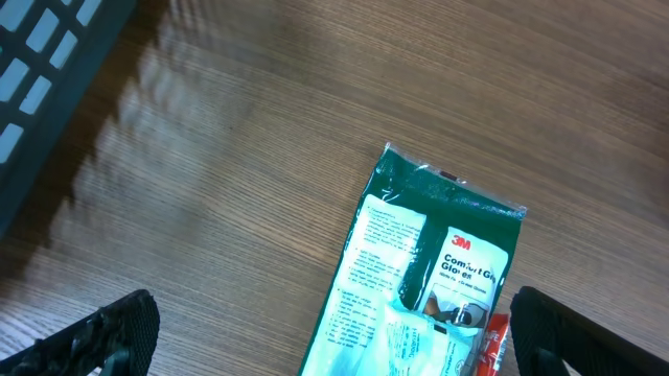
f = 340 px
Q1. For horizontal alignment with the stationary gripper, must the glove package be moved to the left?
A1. yes

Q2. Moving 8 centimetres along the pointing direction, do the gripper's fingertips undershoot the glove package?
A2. yes

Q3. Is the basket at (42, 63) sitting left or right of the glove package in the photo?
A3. left

